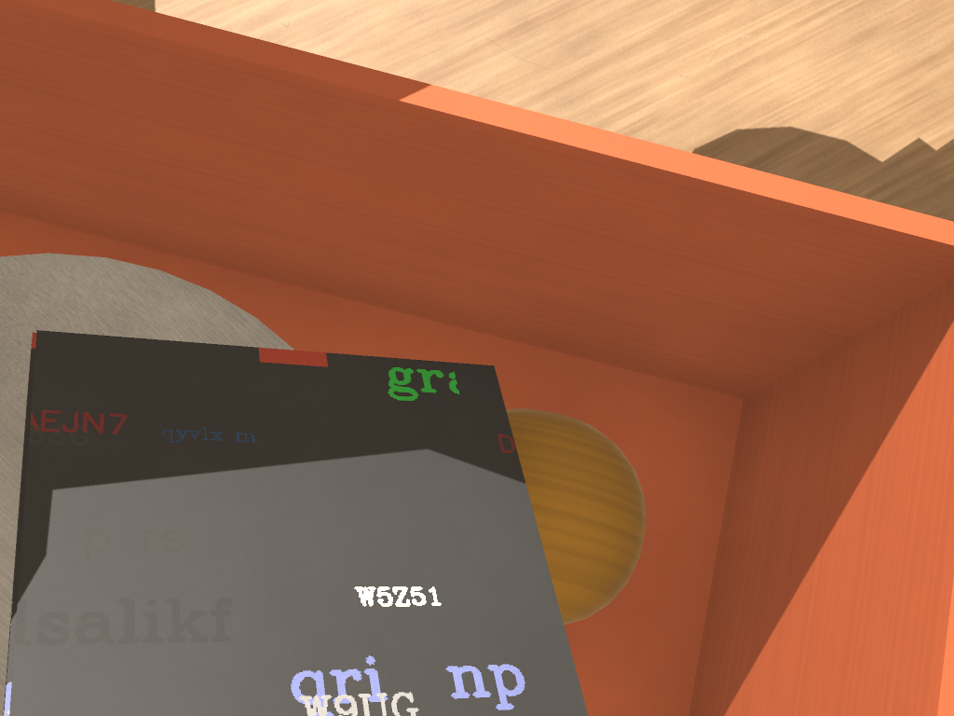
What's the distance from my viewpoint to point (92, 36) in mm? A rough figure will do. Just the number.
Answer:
251
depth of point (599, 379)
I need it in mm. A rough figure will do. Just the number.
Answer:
411
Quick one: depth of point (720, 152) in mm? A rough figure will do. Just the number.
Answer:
441
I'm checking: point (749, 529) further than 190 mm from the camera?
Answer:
Yes
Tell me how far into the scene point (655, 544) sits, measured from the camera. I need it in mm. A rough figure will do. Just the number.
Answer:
400
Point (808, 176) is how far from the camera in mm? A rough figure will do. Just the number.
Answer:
443
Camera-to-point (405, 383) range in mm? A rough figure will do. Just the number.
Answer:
316
